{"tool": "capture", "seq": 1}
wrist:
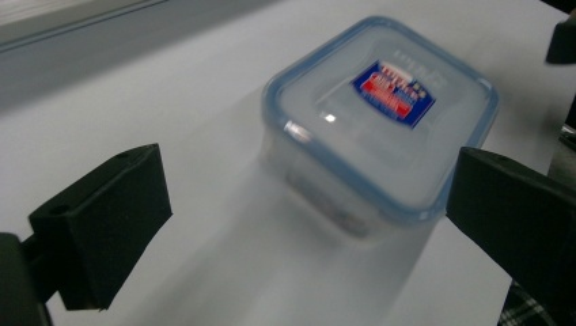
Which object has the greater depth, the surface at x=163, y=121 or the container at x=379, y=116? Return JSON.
{"estimate": "surface at x=163, y=121"}

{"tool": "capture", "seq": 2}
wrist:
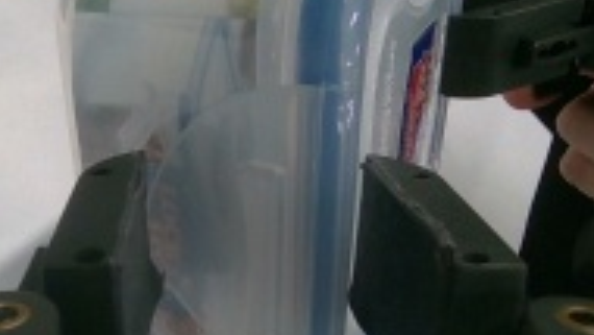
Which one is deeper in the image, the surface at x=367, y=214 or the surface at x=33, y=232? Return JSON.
{"estimate": "surface at x=33, y=232"}

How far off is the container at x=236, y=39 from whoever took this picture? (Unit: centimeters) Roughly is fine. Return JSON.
{"estimate_cm": 11}

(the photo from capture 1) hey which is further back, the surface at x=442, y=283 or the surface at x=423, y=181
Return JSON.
{"estimate": "surface at x=442, y=283"}

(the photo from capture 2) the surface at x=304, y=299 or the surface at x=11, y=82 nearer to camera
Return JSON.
{"estimate": "surface at x=304, y=299"}

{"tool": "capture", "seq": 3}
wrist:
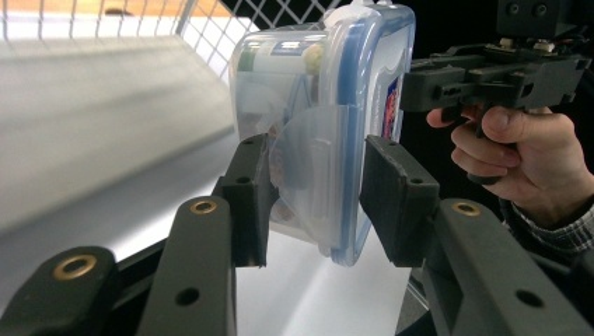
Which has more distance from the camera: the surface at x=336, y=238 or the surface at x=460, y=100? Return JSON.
{"estimate": "surface at x=460, y=100"}

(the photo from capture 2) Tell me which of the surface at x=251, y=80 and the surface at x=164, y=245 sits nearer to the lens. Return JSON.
{"estimate": "surface at x=251, y=80"}

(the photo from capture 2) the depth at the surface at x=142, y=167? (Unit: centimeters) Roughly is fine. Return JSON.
{"estimate_cm": 11}

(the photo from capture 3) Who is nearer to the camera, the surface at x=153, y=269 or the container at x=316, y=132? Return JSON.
{"estimate": "surface at x=153, y=269"}

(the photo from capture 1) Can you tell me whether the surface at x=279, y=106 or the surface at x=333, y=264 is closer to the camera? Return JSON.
{"estimate": "surface at x=279, y=106"}

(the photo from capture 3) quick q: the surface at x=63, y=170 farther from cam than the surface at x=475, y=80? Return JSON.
{"estimate": true}

